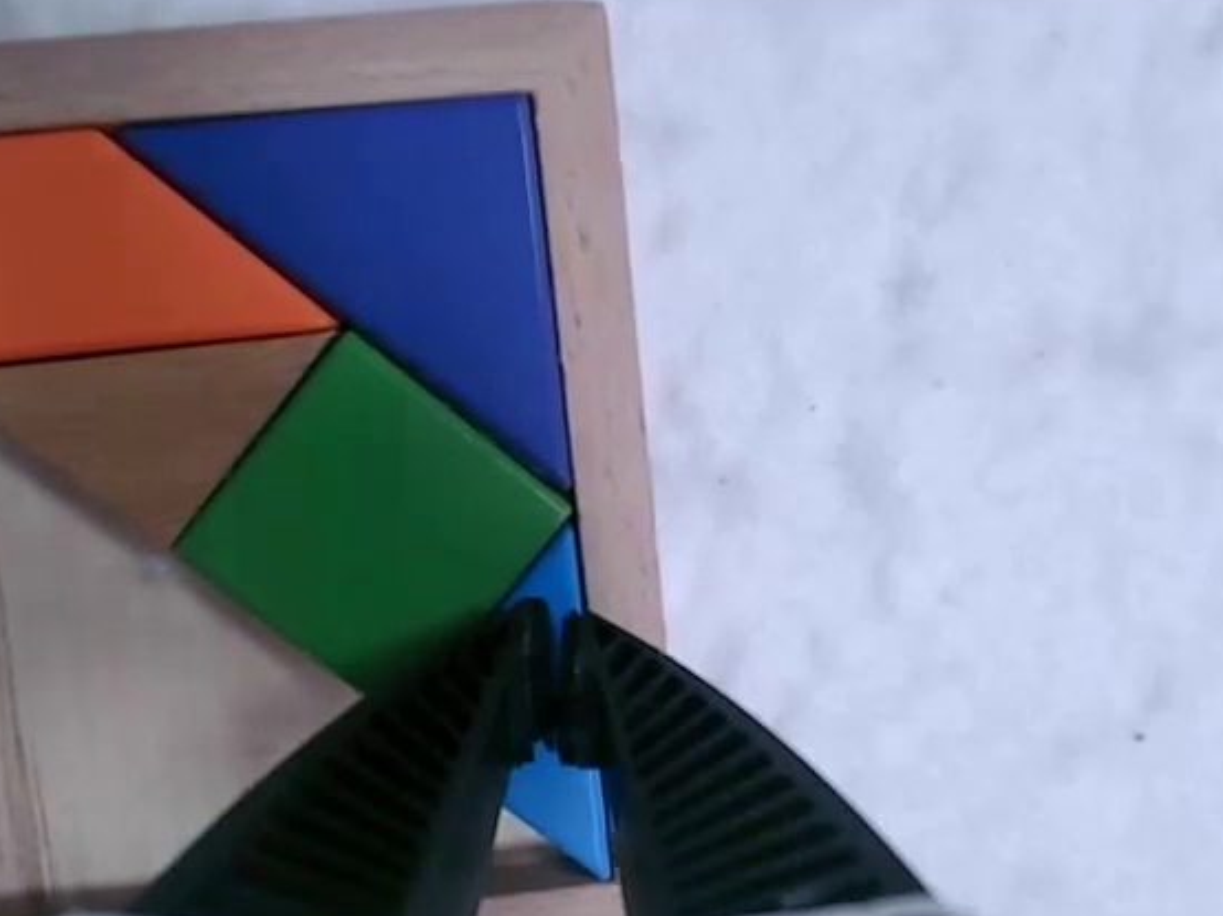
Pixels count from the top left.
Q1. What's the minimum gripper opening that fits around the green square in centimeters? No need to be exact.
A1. 4cm

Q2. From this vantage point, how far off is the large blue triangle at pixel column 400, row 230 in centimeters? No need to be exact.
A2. 13cm

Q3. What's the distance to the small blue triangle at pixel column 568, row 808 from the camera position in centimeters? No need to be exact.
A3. 14cm

